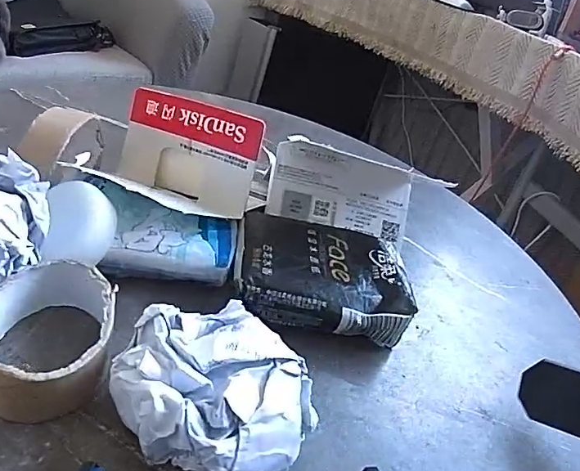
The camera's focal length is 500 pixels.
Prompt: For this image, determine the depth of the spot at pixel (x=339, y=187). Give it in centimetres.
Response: 25.2cm.

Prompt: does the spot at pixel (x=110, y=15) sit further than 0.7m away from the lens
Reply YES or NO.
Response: YES

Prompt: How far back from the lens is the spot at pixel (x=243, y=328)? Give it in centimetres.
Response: Around 13.5cm.

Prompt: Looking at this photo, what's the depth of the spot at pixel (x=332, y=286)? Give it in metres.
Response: 0.193m, roughly.

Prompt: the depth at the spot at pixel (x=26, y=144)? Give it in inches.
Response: 7.4in.

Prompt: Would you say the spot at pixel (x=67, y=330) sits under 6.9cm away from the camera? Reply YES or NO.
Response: NO

